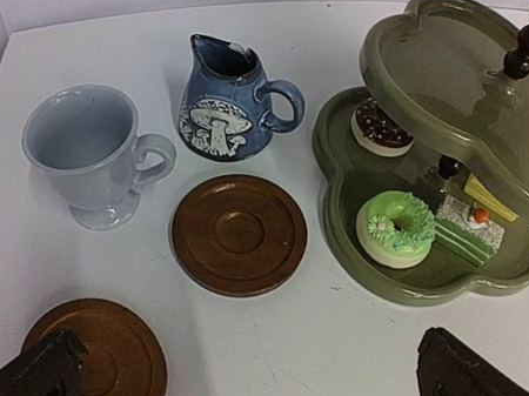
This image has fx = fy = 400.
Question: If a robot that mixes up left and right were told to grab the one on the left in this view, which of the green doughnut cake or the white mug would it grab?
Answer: the green doughnut cake

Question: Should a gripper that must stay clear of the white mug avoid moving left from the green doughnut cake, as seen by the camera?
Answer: yes

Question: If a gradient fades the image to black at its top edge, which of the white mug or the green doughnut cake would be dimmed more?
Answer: the white mug

